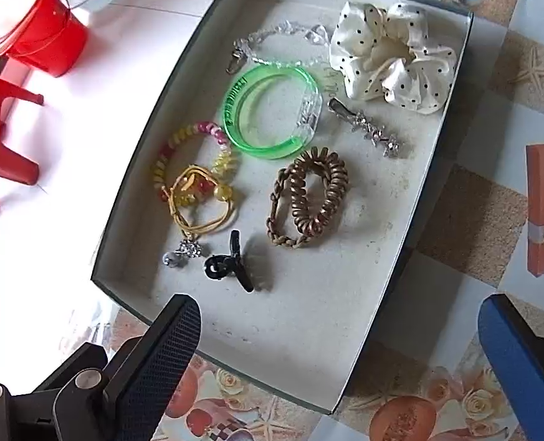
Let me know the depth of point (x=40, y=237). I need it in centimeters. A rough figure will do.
119 cm or so.
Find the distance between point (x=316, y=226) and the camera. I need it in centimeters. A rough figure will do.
Estimated at 25 cm.
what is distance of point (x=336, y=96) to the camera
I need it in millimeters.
Point (x=336, y=96) sits about 272 mm away.
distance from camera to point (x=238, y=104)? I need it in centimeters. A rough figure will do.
Depth: 30 cm.
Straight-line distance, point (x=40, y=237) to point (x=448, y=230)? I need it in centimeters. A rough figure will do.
Straight line: 135 cm.
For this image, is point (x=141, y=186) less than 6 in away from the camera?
No
